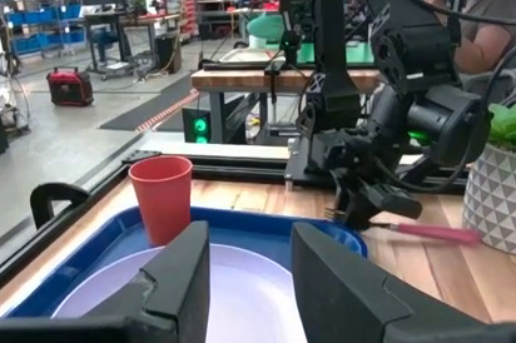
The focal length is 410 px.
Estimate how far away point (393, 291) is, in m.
0.069
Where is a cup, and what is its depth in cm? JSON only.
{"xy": [172, 212], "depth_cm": 51.1}
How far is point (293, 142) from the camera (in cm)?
79.5
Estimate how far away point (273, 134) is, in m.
2.397
